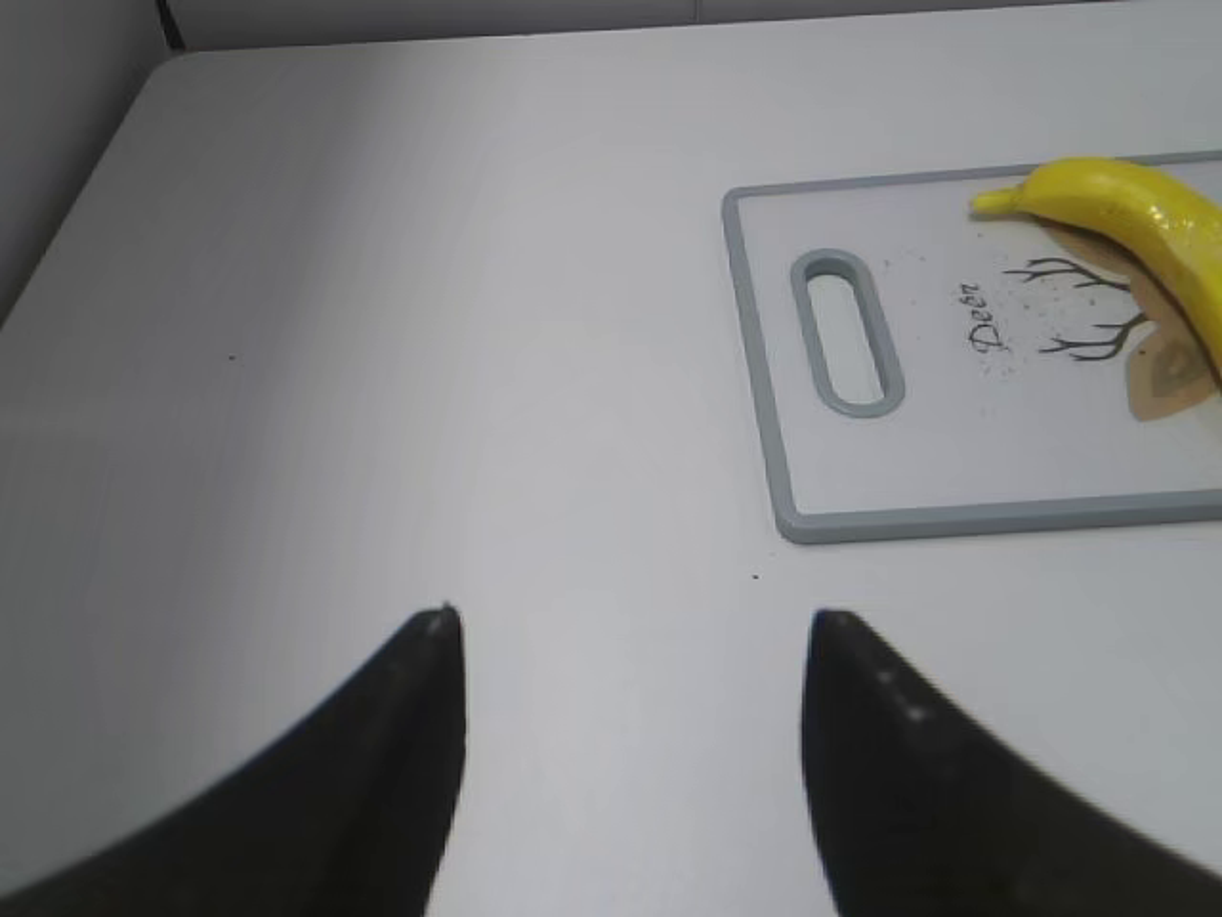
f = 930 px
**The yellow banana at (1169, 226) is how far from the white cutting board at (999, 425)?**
0.132 metres

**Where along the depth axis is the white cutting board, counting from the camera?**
0.406 metres

